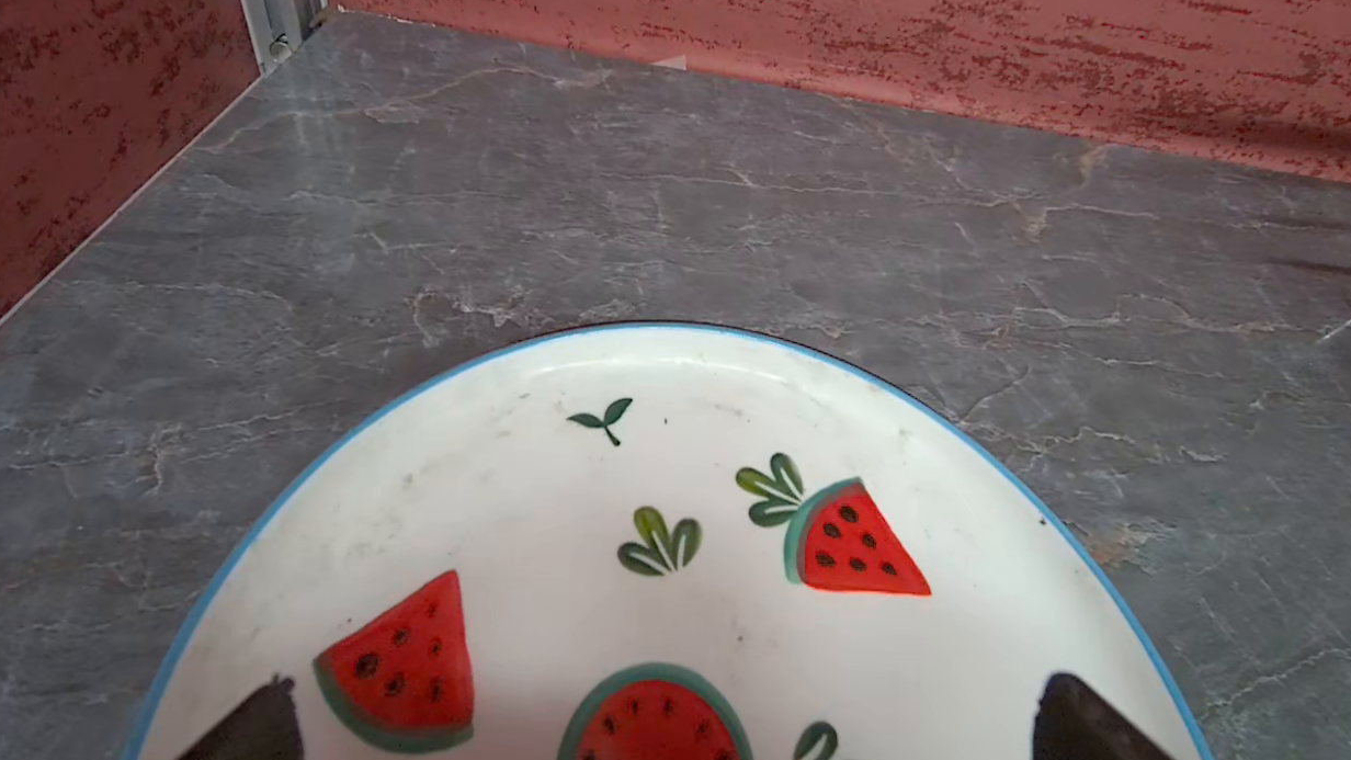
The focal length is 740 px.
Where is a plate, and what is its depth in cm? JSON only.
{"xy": [656, 601], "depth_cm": 17.4}
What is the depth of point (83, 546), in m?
0.199
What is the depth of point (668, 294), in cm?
29.2
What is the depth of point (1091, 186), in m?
0.378
